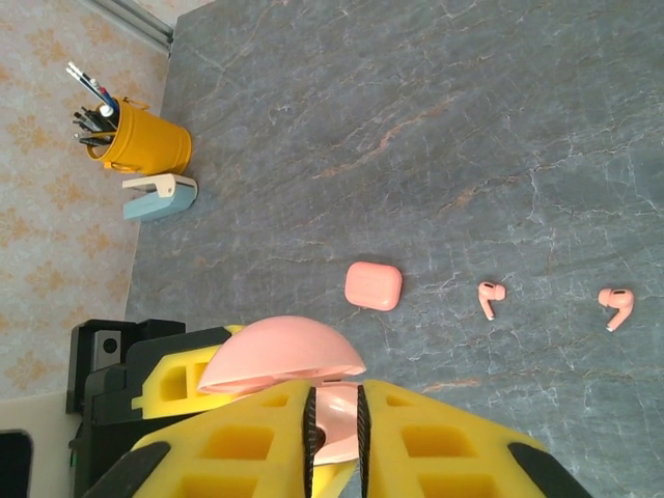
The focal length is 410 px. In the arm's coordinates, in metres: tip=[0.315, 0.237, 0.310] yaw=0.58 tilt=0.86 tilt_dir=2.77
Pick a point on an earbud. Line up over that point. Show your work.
Earbud: pixel (620, 298)
Spot straight below the gripper: (539, 350)
Offset right in the picture ≈ 0.061 m
Offset up in the picture ≈ 0.038 m
Picture right, in the arm's axes = (cos(yaw), sin(yaw)) = (cos(0.58), sin(0.58)) = (0.836, 0.548)
Picture up, in the arm's axes = (-sin(yaw), cos(yaw)) = (-0.548, 0.836)
Move = offset right × picture right + offset up × picture up = 0.061 × (0.836, 0.548) + 0.038 × (-0.548, 0.836) = (0.030, 0.065) m
New position = tip + move = (0.315, 0.237) + (0.030, 0.065) = (0.345, 0.302) m
Length of the move = √(0.030² + 0.065²) = 0.072 m
Lined up before moving (within 0.02 m)? 0.072 ≥ 0.02, so no
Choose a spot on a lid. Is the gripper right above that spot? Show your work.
Lid: pixel (277, 350)
Spot straight below the gripper: (539, 350)
Offset right in the picture ≈ -0.019 m
Offset up in the picture ≈ 0.010 m
Picture right, in the arm's axes = (cos(yaw), sin(yaw)) = (cos(0.58), sin(0.58)) = (0.836, 0.548)
Picture up, in the arm's axes = (-sin(yaw), cos(yaw)) = (-0.548, 0.836)
Move = offset right × picture right + offset up × picture up = -0.019 × (0.836, 0.548) + 0.010 × (-0.548, 0.836) = (-0.021, -0.002) m
New position = tip + move = (0.315, 0.237) + (-0.021, -0.002) = (0.294, 0.235) m
Length of the move = √((-0.021)² + (-0.002)²) = 0.021 m
Lined up (within 0.02 m)? 0.021 ≥ 0.02, so no
